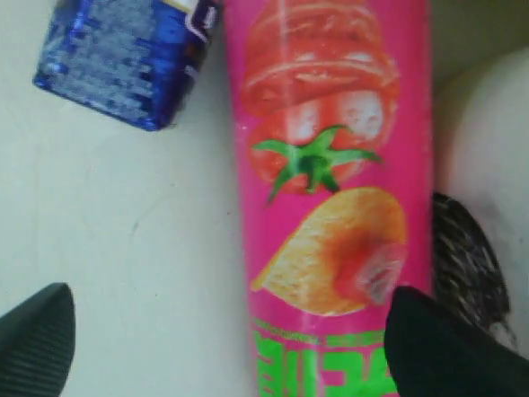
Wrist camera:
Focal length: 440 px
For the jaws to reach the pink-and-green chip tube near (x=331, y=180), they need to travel 2.8 cm to the right, 3.1 cm up and 2.3 cm forward.
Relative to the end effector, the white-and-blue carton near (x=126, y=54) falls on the left.
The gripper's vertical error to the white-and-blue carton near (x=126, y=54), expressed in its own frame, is 6.5 cm up.
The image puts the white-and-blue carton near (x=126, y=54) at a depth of 13.8 cm.
